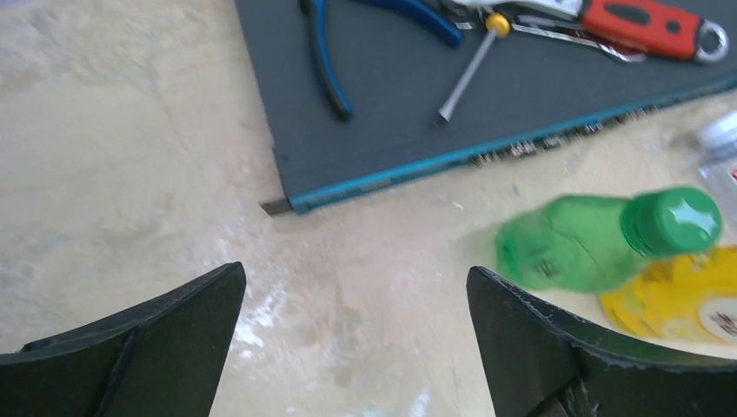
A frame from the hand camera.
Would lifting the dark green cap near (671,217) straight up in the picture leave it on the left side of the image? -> no
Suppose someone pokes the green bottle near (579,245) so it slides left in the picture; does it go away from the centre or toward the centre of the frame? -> toward the centre
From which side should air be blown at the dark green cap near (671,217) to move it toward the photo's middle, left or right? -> right
